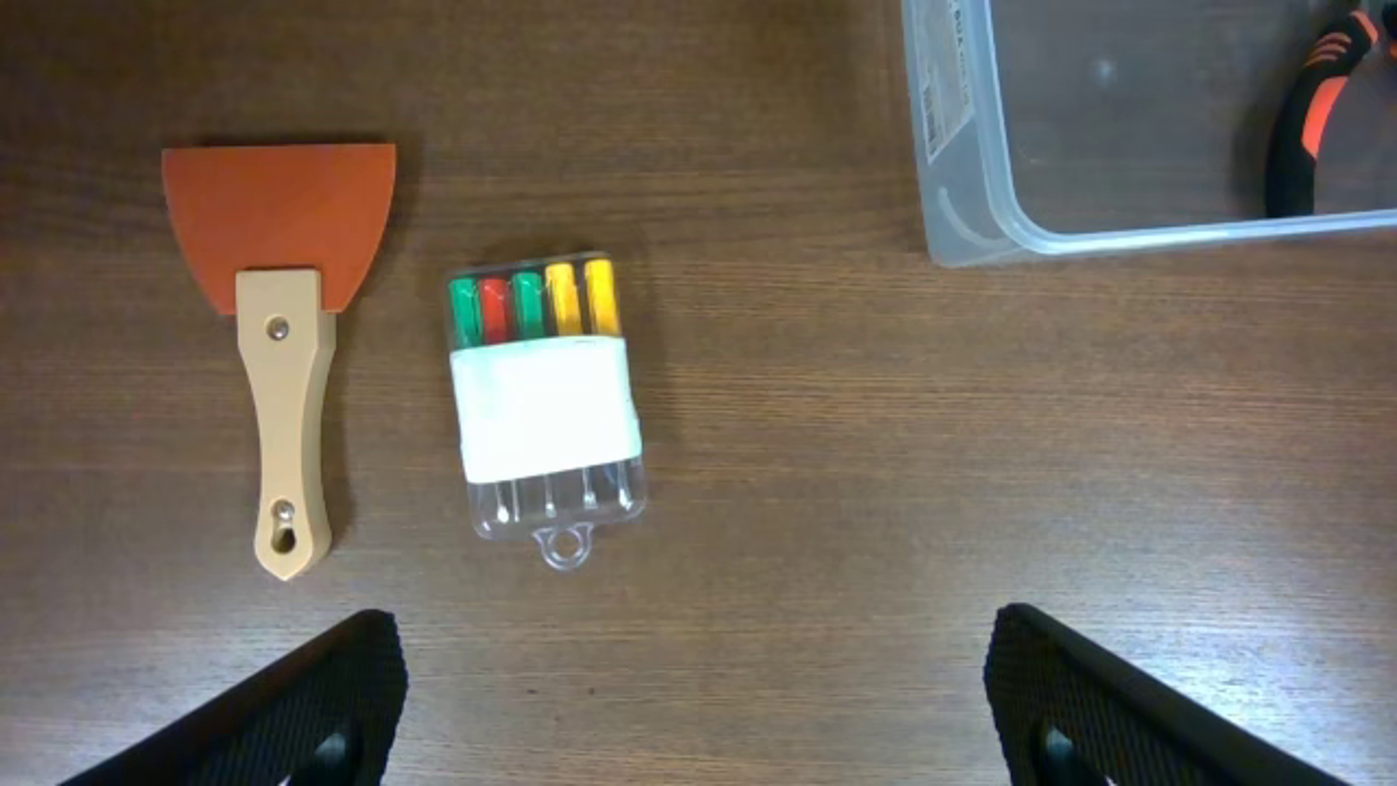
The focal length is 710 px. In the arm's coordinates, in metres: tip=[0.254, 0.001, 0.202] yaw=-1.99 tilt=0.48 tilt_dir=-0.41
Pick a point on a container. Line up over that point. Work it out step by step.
Container: at (540, 378)
Where the gripper would land: (698, 483)
Error right in the picture ≈ -0.063 m
Error up in the picture ≈ 0.043 m
Picture right, in the arm's axes = (cos(yaw), sin(yaw)) = (cos(-1.99), sin(-1.99)) = (-0.407, -0.913)
Picture up, in the arm's axes = (-sin(yaw), cos(yaw)) = (0.913, -0.407)
Move = error right · picture right + error up · picture up = -0.063 · (-0.407, -0.913) + 0.043 · (0.913, -0.407) = (0.065, 0.040) m
Target = tip + move = (0.254, 0.001) + (0.065, 0.040) = (0.319, 0.041) m
Distance to move = √(0.065² + 0.040²) = 0.076 m
Lined up before moving (within 0.02 m)? 0.076 ≥ 0.02, so no
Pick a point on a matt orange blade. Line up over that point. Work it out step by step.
Matt orange blade: at (273, 206)
Where the gripper would land: (698, 483)
Error right in the picture ≈ -0.179 m
Error up in the picture ≈ 0.114 m
Picture right, in the arm's axes = (cos(yaw), sin(yaw)) = (cos(-1.99), sin(-1.99)) = (-0.407, -0.913)
Picture up, in the arm's axes = (-sin(yaw), cos(yaw)) = (0.913, -0.407)
Move = error right · picture right + error up · picture up = -0.179 · (-0.407, -0.913) + 0.114 · (0.913, -0.407) = (0.177, 0.117) m
Target = tip + move = (0.254, 0.001) + (0.177, 0.117) = (0.431, 0.118) m
Distance to move = √(0.177² + 0.117²) = 0.212 m
Lined up before moving (within 0.02 m)? 0.212 ≥ 0.02, so no
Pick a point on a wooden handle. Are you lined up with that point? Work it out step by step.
Wooden handle: at (284, 324)
Where the gripper would land: (698, 483)
Error right in the picture ≈ -0.173 m
Error up in the picture ≈ 0.065 m
Picture right, in the arm's axes = (cos(yaw), sin(yaw)) = (cos(-1.99), sin(-1.99)) = (-0.407, -0.913)
Picture up, in the arm's axes = (-sin(yaw), cos(yaw)) = (0.913, -0.407)
Move = error right · picture right + error up · picture up = -0.173 · (-0.407, -0.913) + 0.065 · (0.913, -0.407) = (0.130, 0.131) m
Target = tip + move = (0.254, 0.001) + (0.130, 0.131) = (0.384, 0.132) m
Distance to move = √(0.130² + 0.131²) = 0.185 m
Lined up (within 0.02 m)? 0.185 ≥ 0.02, so no
